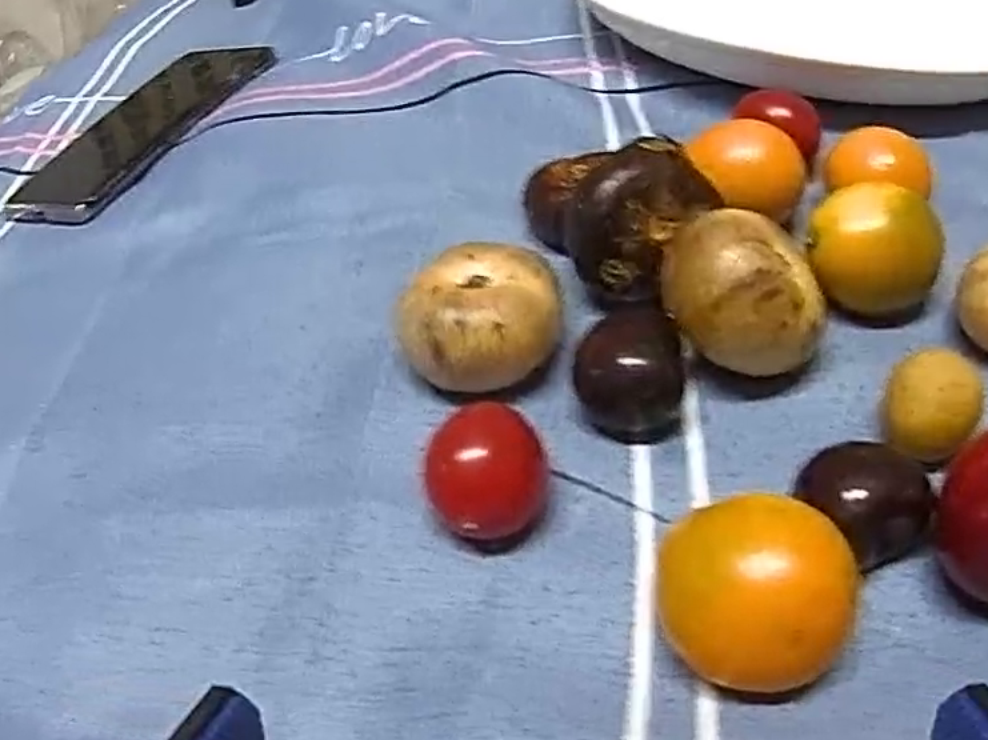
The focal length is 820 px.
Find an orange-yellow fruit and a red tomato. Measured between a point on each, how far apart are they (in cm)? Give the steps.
Orange-yellow fruit: pixel (759, 595), depth ≈ 14.0 cm
Red tomato: pixel (486, 472), depth ≈ 17.4 cm
Gap across the image ≈ 5.6 cm
Depth gap = 17.4 - 14.0 = 3.4 cm
Straight-line distance = √(gap across the image² + depth gap²) = √(5.6² + 3.4²) = 6.6 cm
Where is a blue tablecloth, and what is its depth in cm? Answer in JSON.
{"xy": [196, 572], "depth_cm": 18.4}
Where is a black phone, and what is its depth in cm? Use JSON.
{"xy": [143, 132], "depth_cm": 33.5}
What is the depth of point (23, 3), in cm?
103.3
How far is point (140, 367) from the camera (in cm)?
23.6
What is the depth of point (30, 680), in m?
0.17
